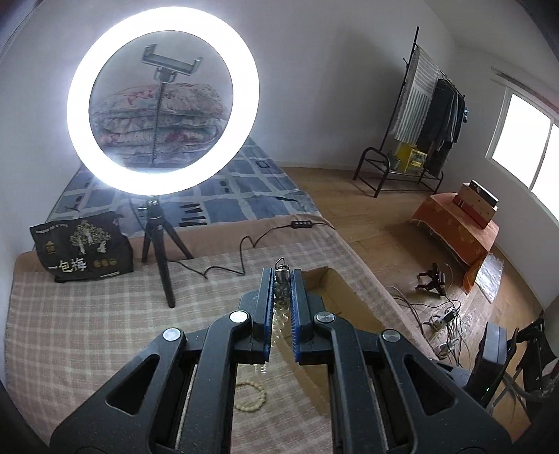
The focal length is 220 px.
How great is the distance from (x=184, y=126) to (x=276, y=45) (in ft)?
3.035

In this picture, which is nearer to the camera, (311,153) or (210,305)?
(210,305)

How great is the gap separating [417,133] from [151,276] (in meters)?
2.284

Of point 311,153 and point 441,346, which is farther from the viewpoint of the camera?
point 311,153

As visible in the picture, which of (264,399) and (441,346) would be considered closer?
(264,399)

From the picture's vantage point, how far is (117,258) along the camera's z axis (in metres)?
0.336

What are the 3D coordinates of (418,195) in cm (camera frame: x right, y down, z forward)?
(164.6, -30.8, 218.9)

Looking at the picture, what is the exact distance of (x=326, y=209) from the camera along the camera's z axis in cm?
140.7

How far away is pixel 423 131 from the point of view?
168.3 cm

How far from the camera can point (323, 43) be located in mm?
1213

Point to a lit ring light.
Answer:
[162,101]

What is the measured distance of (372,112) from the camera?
5.902 ft

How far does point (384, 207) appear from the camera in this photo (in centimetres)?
164.7

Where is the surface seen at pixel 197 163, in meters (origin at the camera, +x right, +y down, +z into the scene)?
(-0.112, -0.078, 0.271)

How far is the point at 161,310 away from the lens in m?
0.332

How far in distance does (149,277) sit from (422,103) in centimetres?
228.3

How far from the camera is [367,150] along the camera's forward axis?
177.0 centimetres

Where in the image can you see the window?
(524, 147)

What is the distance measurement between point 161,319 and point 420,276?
1.277m
